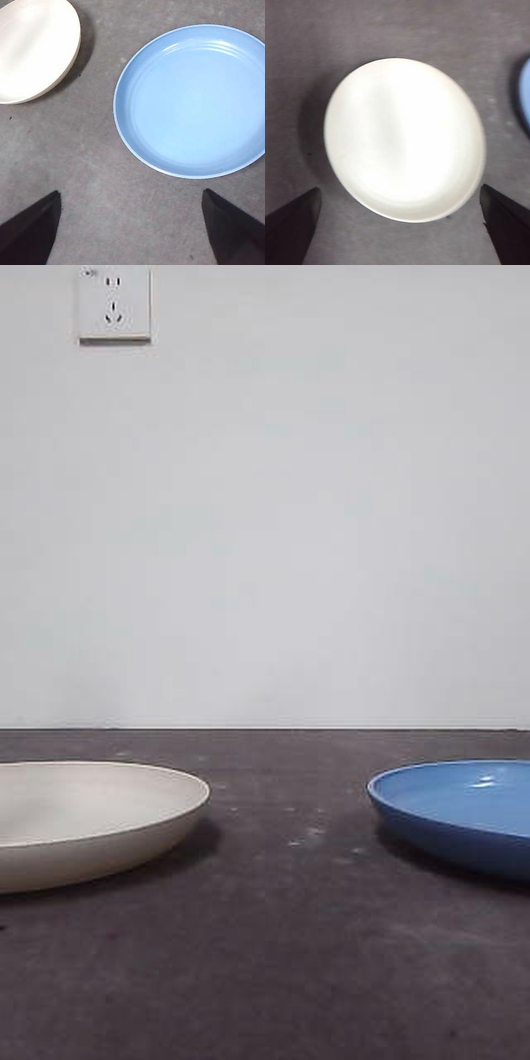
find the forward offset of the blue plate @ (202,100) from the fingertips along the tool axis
I'd say 23.2 cm.
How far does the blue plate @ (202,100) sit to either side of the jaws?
8.7 cm to the right.
